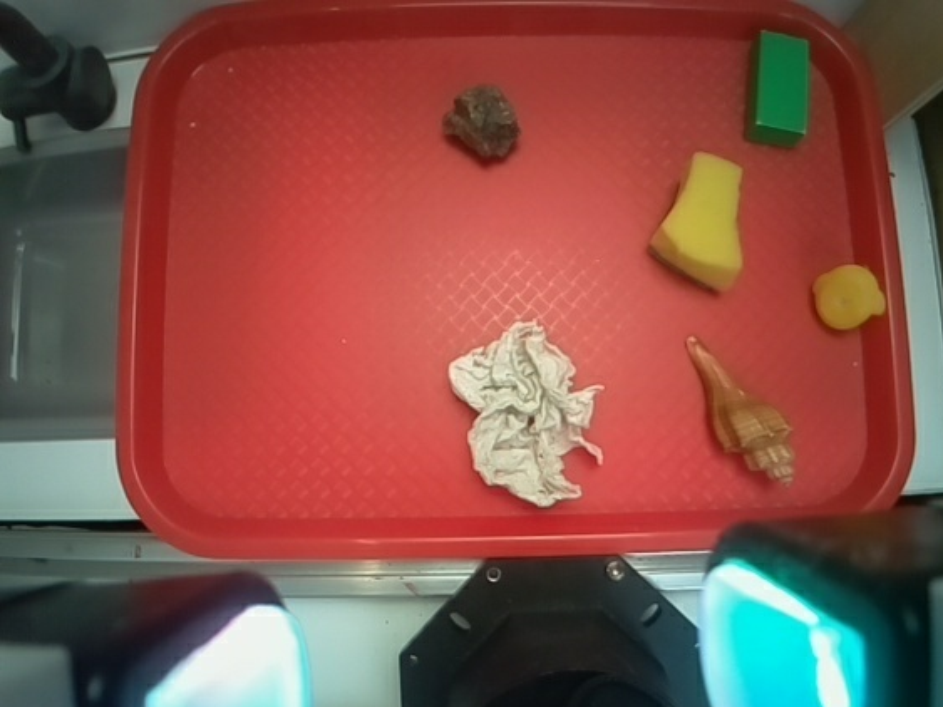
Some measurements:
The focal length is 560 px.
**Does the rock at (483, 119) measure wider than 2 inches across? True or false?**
false

